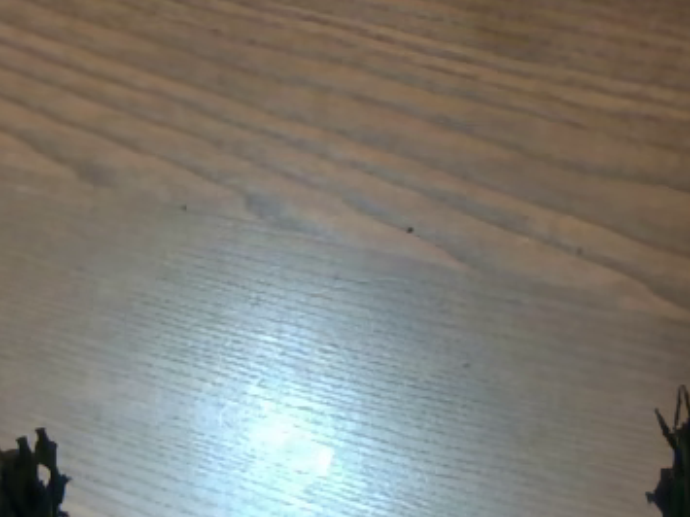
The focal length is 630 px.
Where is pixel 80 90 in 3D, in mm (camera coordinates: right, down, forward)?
(-120, -76, 283)

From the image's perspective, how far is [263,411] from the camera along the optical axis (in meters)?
0.304

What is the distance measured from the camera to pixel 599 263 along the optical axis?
271 millimetres

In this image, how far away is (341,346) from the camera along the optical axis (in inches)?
11.51

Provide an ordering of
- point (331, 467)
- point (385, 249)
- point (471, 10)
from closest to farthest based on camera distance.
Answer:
point (471, 10) < point (385, 249) < point (331, 467)

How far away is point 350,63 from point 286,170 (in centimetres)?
5.3

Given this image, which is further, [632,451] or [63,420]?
[63,420]

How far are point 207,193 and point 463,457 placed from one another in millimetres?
170

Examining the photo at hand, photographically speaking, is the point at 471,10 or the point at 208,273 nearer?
the point at 471,10

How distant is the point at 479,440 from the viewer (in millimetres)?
293

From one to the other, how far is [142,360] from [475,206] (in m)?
0.174

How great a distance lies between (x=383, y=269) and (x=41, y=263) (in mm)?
165

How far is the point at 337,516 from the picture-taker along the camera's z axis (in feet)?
1.019

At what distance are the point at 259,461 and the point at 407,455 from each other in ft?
0.237

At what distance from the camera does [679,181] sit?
260 mm

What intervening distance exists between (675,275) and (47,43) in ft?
0.962

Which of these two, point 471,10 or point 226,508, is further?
point 226,508

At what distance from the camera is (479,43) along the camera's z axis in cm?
25.8

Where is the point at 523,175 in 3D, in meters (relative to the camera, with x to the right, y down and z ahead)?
(0.075, -0.035, 0.267)

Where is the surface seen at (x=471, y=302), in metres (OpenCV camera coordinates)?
(0.056, 0.019, 0.281)

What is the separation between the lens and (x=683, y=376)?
0.905ft

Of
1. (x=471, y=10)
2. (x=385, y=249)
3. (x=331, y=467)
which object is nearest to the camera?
(x=471, y=10)

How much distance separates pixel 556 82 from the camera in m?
0.258
